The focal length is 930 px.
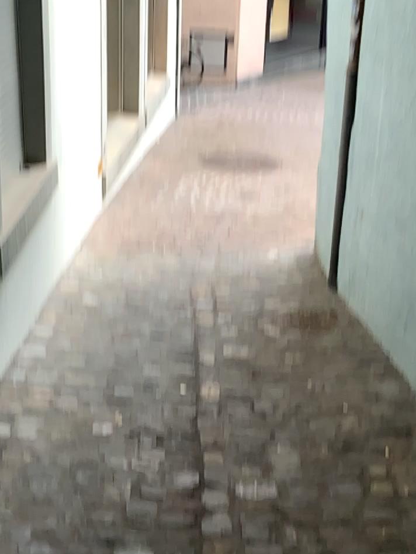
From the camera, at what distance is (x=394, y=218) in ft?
12.6

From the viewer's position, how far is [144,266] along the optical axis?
15.6 feet

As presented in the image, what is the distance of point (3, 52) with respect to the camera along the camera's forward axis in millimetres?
3692

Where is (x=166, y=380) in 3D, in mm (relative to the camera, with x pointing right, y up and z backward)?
(-164, -400, -3635)

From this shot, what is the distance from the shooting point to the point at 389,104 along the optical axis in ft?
12.6

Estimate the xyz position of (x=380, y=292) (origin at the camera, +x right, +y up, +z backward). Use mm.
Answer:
(739, -66, -3999)

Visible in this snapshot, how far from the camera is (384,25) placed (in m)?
3.80

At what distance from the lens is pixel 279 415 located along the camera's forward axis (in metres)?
3.40

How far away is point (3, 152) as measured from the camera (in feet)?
11.9

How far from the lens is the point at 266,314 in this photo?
4.25 meters

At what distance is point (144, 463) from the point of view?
3.03 metres
